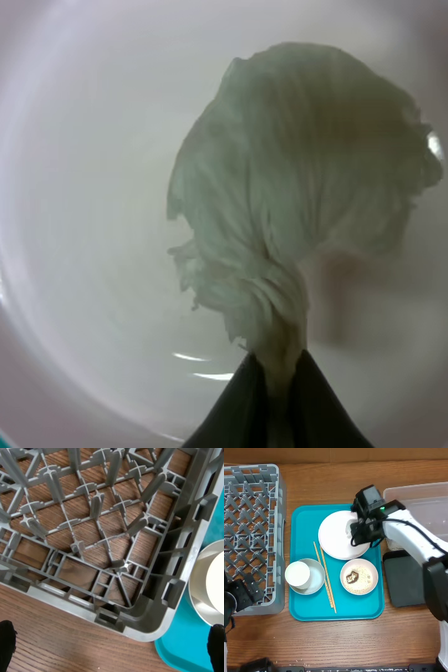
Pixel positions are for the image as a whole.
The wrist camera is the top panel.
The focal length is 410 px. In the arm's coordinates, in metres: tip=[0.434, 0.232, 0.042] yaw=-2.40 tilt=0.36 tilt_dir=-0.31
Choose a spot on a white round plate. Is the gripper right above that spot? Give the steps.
White round plate: pixel (46, 224)
Spot straight below the gripper: (295, 325)
Gap right in the picture ≈ -0.086 m
Gap up in the picture ≈ 0.030 m
Picture right, in the arm's axes = (cos(yaw), sin(yaw)) = (cos(-2.40), sin(-2.40)) = (-0.737, -0.675)
Picture up, in the arm's axes = (-sin(yaw), cos(yaw)) = (0.675, -0.737)
Move = gap right · picture right + gap up · picture up = -0.086 · (-0.737, -0.675) + 0.030 · (0.675, -0.737) = (0.084, 0.036) m
New position = tip + move = (0.434, 0.232) + (0.084, 0.036) = (0.518, 0.268) m
Distance to move = √(0.084² + 0.036²) = 0.091 m
Lined up (within 0.02 m)? 0.091 ≥ 0.02, so no
